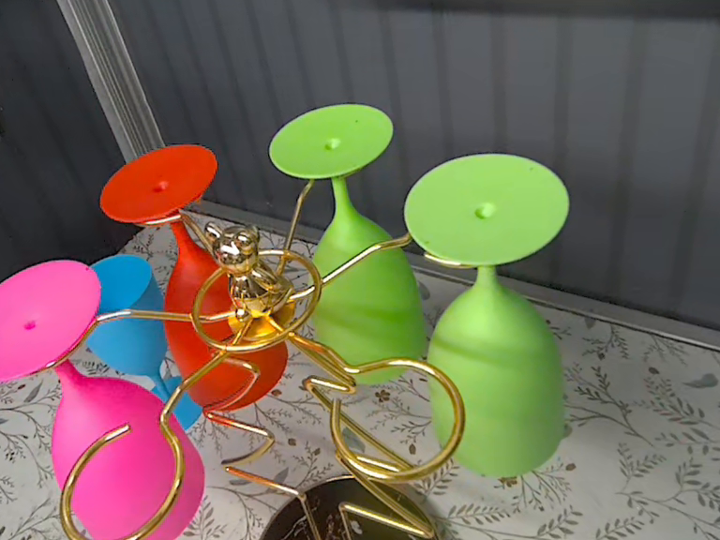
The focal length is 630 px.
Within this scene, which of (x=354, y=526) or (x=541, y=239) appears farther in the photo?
(x=354, y=526)

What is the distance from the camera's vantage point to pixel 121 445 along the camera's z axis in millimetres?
352

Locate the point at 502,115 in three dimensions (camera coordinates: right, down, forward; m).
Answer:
(0.131, -0.138, 0.616)

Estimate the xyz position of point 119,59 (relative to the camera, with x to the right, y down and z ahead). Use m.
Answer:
(-0.339, -0.275, 0.845)

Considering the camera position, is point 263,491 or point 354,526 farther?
point 263,491

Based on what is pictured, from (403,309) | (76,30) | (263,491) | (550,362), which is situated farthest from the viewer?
(76,30)

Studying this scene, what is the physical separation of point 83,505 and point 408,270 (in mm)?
242

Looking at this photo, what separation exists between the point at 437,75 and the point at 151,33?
15.94 inches

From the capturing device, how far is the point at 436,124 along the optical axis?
66.1 centimetres

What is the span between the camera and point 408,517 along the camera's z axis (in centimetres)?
48.4

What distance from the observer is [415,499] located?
0.546m

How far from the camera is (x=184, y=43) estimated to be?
2.551 feet

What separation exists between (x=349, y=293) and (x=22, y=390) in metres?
0.497

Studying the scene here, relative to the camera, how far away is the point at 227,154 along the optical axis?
0.874 meters

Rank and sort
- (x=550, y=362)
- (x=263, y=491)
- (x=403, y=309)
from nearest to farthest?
(x=550, y=362), (x=403, y=309), (x=263, y=491)

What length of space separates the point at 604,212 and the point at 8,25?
0.708 m

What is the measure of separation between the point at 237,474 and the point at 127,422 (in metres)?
0.250

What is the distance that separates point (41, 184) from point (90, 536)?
0.568 m

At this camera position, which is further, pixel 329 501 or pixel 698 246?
pixel 698 246

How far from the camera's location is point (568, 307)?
671 mm

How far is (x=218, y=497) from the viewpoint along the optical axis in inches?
22.63

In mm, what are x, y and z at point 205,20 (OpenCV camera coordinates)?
(-189, -280, 734)

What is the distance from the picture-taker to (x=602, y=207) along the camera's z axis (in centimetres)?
62.5
